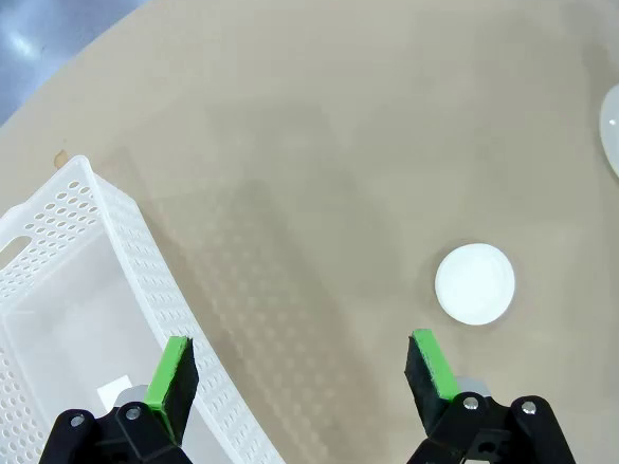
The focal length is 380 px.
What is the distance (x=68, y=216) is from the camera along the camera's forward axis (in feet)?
0.74

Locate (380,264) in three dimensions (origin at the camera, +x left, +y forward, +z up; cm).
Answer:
(-4.6, 24.7, -2.1)

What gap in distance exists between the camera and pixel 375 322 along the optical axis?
24.3cm

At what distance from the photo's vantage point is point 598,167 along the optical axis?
0.793 ft

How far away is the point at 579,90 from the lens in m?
0.25

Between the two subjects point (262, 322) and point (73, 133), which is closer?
point (262, 322)

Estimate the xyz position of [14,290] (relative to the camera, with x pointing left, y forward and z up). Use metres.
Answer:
(0.246, 0.250, -0.048)

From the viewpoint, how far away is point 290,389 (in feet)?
0.79

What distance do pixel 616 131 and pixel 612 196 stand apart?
56 millimetres

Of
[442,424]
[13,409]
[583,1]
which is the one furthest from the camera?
[583,1]

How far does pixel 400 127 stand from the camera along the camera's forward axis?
25.8 centimetres

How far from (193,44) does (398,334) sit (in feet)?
0.90

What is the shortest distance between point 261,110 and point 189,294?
14.1 centimetres

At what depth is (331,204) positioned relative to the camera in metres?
0.26

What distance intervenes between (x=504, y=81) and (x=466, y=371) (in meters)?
0.22

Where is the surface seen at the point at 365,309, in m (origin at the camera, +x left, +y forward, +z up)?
(-0.037, 0.244, -0.050)

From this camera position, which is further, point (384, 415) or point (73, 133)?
point (73, 133)

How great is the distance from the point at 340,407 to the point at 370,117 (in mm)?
201

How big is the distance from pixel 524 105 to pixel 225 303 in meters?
0.27

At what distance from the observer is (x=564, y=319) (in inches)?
9.08

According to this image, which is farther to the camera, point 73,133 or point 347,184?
point 73,133

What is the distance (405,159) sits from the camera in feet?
0.84

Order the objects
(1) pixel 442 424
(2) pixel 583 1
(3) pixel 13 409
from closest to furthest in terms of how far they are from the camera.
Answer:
(1) pixel 442 424 → (3) pixel 13 409 → (2) pixel 583 1
